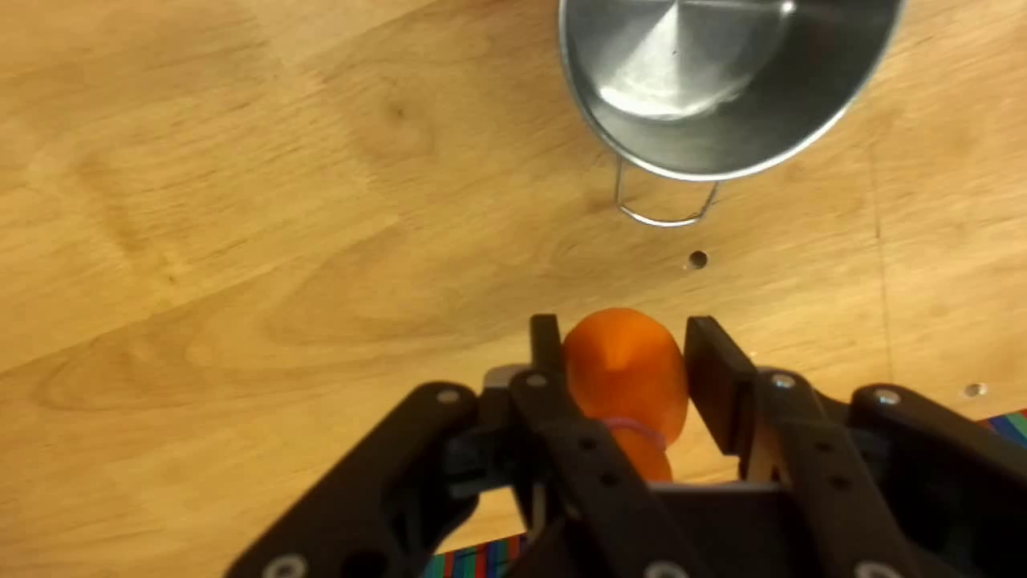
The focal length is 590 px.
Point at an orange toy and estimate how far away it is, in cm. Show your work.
Location: (627, 374)
Opposite edges: (579, 321), (680, 432)
Size in pixels = sqrt((680 - 579)^2 + (432 - 321)^2) = 150 px
Real size: about 3.9 cm
Depth = focal length * real size / size in pixels = 590 * 3.9 / 150 = 15.3 cm
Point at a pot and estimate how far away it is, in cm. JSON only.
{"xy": [725, 156], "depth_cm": 19.5}
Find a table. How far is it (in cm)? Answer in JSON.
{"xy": [240, 201], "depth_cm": 26.5}
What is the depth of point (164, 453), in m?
0.345
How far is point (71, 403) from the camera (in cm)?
32.6
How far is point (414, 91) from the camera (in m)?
0.240
